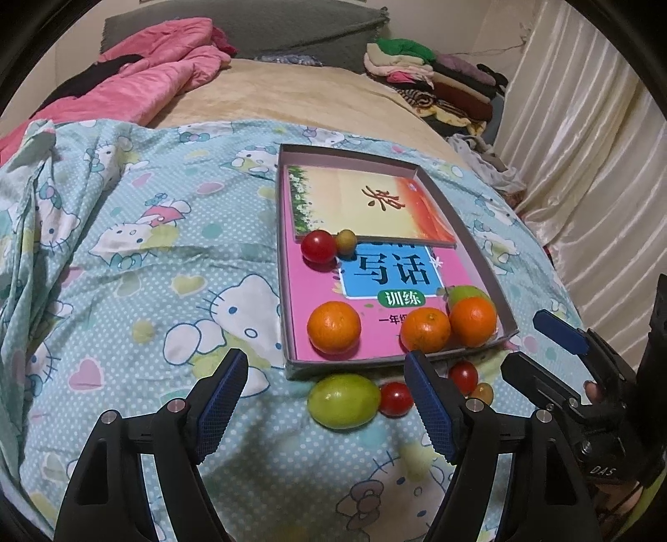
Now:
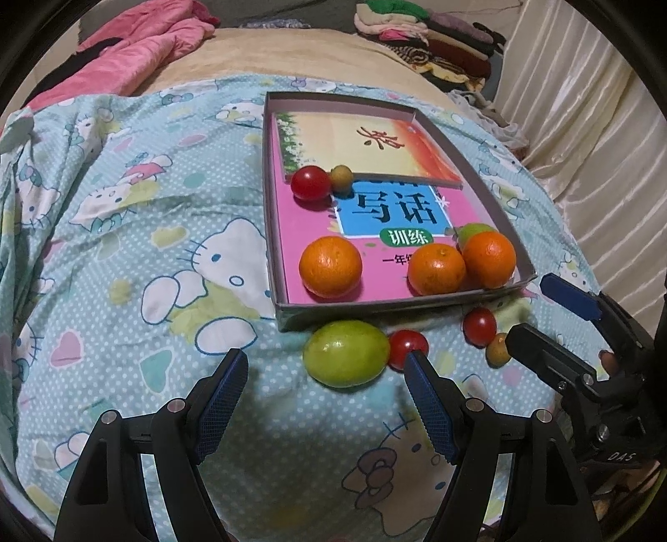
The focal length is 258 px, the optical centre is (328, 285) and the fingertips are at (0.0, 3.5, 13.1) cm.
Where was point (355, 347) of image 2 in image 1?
[352, 397]
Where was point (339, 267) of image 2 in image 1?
[342, 331]
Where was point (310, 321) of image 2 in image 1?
[315, 373]
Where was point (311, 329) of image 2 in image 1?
[314, 380]
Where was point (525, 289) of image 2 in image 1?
[508, 342]
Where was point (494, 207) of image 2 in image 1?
[484, 267]
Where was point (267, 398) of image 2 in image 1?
[276, 435]
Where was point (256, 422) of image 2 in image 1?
[266, 455]
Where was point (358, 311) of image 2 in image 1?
[355, 366]
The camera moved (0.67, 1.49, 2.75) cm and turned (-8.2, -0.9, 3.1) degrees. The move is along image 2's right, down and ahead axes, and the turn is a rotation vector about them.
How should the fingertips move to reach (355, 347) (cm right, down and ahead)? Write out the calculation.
Same point in image 1: (352, 397)
Lens distortion: small
With the camera's turn undone = (352, 397) rotated by (8.2, 0.9, -3.1) degrees = (360, 354)
Parallax in y = 354 - 347 = 7 px, too small to triangulate
Estimated depth: about 13.2 cm
Right of the camera = (x - centre x) * depth / focal length = (355 - 328) * 13.2 / 258 = 1.4 cm
Down from the camera = (y - centre y) * depth / focal length = (347 - 285) * 13.2 / 258 = 3.2 cm
Offset = (right, down, depth) - fingertips = (1.4, 3.2, 13.2) - (0.0, 3.5, 13.1) = (1.4, -0.3, 0.1) cm
Between the fingers? yes
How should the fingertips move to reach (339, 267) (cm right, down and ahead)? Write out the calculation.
Same point in image 1: (342, 331)
Lens distortion: small
With the camera's turn undone = (342, 331) rotated by (8.2, 0.9, -3.1) degrees = (347, 293)
Parallax in y = 293 - 267 = 26 px
Pixels from centre = 293 - 285 = 8 px
Depth = (focal length * move down - pixels from centre * move ahead) / parallax = (258 * 1.49 - 8 * 2.75) / 26 = (384.42 - 22) / 26 = 362.42 / 26 = 13.9 cm
Right of the camera = (x - centre x) * depth / focal length = (339 - 328) * 13.9 / 258 = 0.6 cm
Down from the camera = (y - centre y) * depth / focal length = (267 - 285) * 13.9 / 258 = -1.0 cm
Offset = (right, down, depth) - fingertips = (0.6, -1.0, 13.9) - (0.0, 3.5, 13.1) = (0.6, -4.5, 0.8) cm
Between the fingers? no
